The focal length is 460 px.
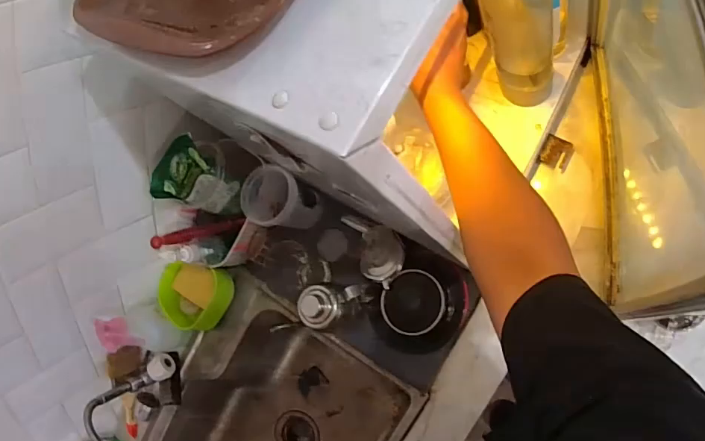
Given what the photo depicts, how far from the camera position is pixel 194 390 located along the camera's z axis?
2.754ft

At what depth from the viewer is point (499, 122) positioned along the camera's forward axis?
0.643 meters

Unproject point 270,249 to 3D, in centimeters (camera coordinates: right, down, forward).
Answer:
(-13.5, 4.8, 74.4)

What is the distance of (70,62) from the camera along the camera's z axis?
19.48 inches

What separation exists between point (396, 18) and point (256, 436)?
0.940 metres

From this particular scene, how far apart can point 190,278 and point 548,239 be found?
66.8cm

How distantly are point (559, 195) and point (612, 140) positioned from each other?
118 mm

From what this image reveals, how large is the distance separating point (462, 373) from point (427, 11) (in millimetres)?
529

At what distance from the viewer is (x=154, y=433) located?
82.2cm

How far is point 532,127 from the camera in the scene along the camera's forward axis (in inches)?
24.30

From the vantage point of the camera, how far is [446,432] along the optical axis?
0.610 meters

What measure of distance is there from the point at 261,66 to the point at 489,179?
0.784ft

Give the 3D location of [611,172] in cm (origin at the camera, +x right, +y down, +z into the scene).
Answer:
(36.9, -6.9, 58.0)

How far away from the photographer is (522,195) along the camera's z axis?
0.385 meters

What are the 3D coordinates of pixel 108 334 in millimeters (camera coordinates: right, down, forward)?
(-394, 181, 648)

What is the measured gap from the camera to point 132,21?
12.11 inches

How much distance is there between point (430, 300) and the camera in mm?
636

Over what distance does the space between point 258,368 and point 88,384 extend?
1.161 ft
